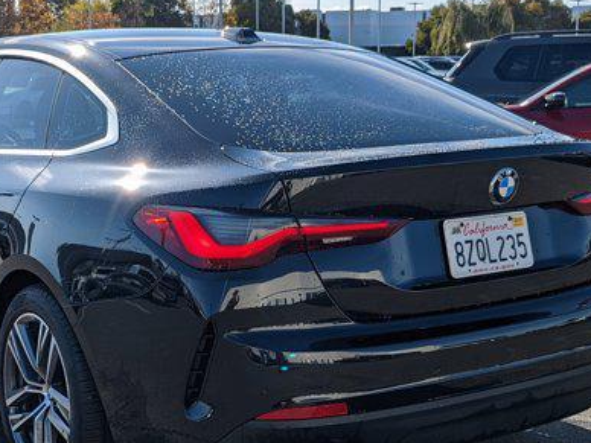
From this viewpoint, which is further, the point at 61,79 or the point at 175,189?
the point at 61,79

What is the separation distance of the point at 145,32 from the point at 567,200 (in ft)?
5.88

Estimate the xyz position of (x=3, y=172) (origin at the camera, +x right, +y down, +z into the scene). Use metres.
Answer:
(-1.02, -0.17, 3.79)

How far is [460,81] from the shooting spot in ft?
46.8

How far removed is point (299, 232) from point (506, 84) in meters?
11.6

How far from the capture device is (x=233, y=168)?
3040 mm

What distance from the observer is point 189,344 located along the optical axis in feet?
9.56

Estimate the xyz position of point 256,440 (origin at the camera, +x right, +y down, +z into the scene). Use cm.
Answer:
(-10, 58, 290)

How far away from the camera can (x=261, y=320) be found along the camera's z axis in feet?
9.40

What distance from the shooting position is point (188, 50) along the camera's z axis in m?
3.97

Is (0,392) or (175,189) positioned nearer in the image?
(175,189)

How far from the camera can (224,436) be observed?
2928 mm

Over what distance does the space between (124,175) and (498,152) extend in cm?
110

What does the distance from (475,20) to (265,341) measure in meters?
78.9

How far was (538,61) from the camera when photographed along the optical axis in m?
14.0

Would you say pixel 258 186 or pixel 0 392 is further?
pixel 0 392

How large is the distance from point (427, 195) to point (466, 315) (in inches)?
14.0

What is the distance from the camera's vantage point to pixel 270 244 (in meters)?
2.87

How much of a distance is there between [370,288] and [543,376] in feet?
2.12

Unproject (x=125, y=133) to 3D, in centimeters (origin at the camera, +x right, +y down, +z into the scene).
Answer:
(-53, -28, 344)

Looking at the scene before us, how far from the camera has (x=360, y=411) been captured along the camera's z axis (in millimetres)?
2909
